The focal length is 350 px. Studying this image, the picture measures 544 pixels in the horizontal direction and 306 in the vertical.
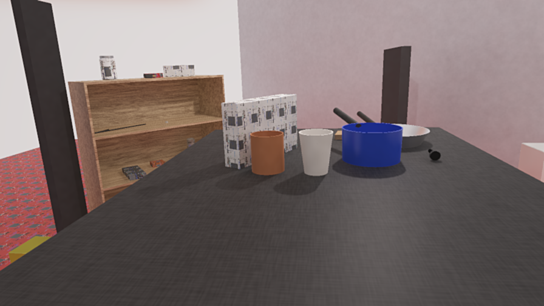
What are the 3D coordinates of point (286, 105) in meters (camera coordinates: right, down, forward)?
(0.047, -0.150, 1.122)

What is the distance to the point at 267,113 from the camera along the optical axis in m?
1.048

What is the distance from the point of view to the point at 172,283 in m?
0.473

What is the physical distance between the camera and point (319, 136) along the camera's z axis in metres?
0.864

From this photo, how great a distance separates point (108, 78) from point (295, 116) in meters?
1.289

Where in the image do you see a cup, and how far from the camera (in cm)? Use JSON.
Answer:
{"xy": [316, 150], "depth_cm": 87.8}

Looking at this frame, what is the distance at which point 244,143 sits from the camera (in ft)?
3.226

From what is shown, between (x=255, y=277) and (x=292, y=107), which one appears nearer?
(x=255, y=277)

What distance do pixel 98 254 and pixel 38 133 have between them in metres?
1.380

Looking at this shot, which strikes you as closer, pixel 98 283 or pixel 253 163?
pixel 98 283

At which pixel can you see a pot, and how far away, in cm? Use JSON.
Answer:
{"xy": [370, 143], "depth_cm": 94.4}

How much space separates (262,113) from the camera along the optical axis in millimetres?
1029

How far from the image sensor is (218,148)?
1240 millimetres

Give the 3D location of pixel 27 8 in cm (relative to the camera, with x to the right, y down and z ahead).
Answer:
(-106.6, -63.0, 153.3)

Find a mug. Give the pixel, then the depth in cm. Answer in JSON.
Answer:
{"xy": [267, 152], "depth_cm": 90.7}

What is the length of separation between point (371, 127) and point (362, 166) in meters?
0.180

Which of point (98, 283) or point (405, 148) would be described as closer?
point (98, 283)

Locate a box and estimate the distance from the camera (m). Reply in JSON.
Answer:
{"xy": [255, 120], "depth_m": 1.009}

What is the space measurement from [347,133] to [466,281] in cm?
57.3

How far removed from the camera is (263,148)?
905mm

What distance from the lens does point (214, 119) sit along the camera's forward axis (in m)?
2.230
